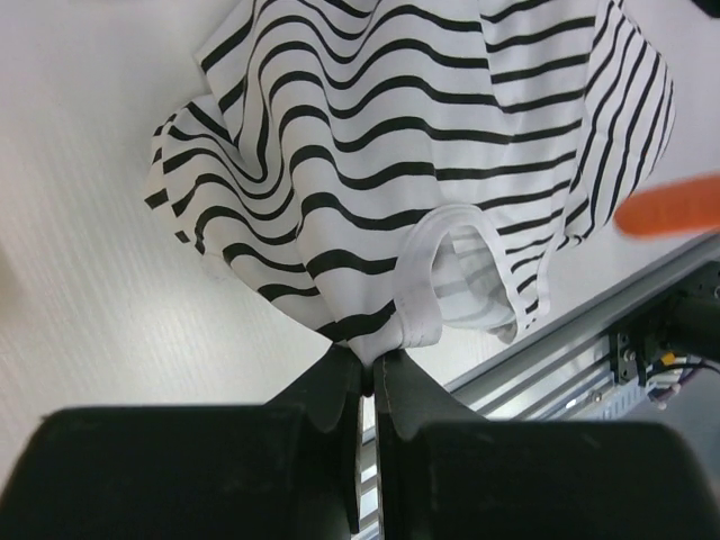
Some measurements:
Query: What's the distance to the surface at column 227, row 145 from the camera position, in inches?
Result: ~8 in
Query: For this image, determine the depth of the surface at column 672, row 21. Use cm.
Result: ~38 cm
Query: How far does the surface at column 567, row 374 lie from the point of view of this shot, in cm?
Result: ~41 cm
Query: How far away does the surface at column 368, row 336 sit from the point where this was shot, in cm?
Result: ~12 cm
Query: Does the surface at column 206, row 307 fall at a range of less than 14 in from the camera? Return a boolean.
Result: true
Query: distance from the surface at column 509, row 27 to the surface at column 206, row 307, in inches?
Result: ~9 in
